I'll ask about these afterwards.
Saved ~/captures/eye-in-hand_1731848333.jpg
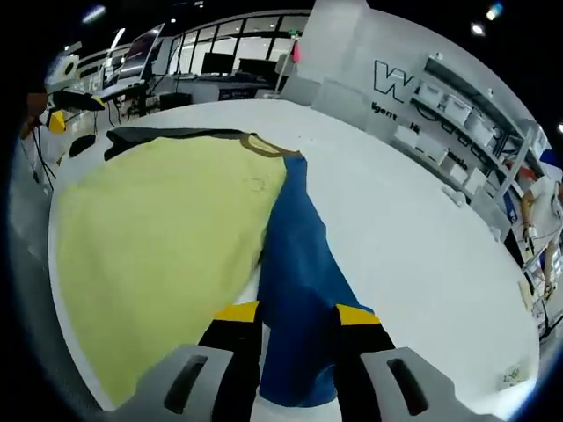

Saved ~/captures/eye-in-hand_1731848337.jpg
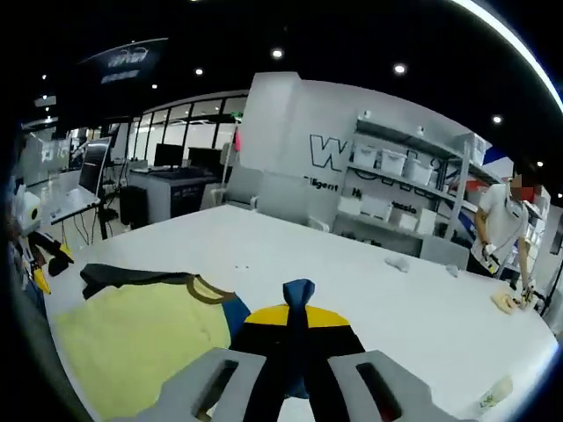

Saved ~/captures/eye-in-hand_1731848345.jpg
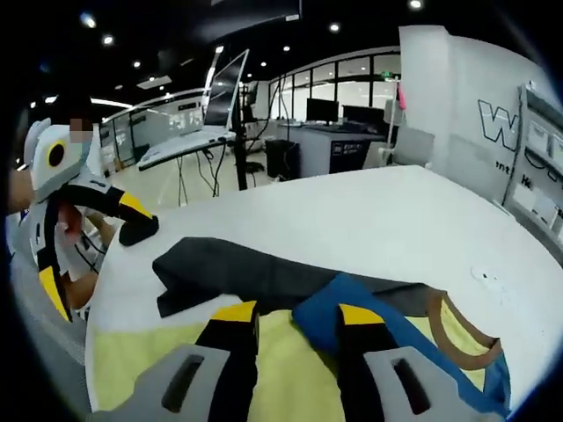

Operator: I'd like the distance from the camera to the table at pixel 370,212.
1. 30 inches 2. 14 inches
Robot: 2
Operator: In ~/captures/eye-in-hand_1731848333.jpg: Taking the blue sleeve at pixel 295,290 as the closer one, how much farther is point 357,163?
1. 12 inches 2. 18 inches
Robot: 1
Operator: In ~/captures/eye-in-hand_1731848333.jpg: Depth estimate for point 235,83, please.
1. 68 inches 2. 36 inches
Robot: 1
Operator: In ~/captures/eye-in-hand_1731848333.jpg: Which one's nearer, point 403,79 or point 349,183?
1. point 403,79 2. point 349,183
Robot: 2
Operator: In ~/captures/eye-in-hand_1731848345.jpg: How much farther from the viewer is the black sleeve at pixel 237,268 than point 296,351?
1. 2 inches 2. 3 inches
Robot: 2
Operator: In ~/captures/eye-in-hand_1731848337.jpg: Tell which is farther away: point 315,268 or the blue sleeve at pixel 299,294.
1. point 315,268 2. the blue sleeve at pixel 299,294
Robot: 1
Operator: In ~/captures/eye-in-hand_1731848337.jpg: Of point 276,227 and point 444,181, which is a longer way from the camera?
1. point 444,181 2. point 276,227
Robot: 1
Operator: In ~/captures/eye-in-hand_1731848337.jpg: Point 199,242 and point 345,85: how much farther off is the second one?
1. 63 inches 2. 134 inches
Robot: 1
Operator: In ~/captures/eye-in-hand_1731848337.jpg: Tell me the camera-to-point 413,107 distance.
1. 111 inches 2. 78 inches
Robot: 2
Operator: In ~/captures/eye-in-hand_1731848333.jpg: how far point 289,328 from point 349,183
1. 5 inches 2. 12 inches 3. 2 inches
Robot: 2
